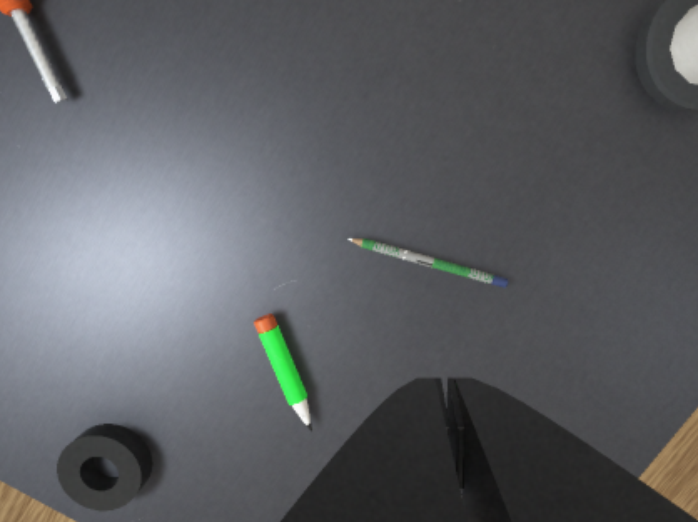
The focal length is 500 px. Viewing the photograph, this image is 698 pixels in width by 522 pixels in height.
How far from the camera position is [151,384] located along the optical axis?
44.3cm

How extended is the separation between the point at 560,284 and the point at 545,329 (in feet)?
0.131

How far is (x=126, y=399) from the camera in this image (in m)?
0.448

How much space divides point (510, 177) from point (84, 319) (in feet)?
1.195

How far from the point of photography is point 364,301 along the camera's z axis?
40.9 cm

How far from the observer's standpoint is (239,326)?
42.4 cm

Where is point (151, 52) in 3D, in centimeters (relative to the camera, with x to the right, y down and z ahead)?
(-14.5, -15.6, 38.9)

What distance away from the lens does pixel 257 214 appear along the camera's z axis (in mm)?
404

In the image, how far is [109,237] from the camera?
0.421m

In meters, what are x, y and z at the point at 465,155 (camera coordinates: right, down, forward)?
(0.091, -0.082, 0.377)

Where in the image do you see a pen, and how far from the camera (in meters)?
(431, 262), 0.388 meters

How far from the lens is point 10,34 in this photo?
398mm

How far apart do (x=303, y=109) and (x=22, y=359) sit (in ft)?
1.031

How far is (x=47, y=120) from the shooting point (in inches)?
16.06

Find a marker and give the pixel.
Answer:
(283, 366)
